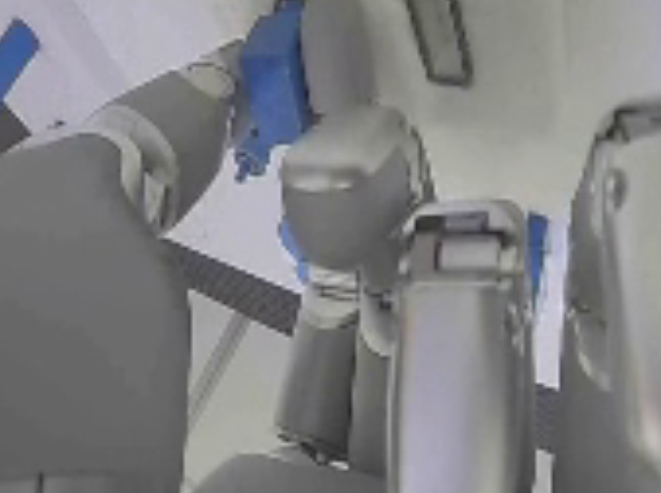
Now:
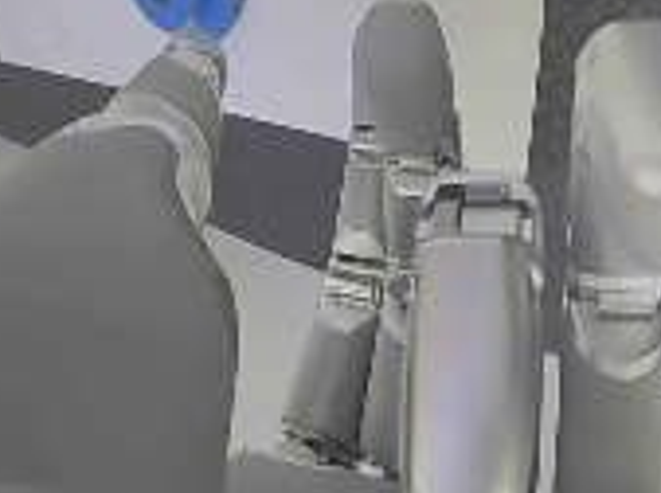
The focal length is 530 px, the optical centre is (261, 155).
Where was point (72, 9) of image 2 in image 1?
[224, 235]
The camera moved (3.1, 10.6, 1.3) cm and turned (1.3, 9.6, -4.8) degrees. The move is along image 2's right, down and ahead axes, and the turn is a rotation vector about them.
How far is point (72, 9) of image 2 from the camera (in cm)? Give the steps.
In image 1: (224, 235)
Lens distortion: too large to triangulate
Depth ≈ 28.4 cm
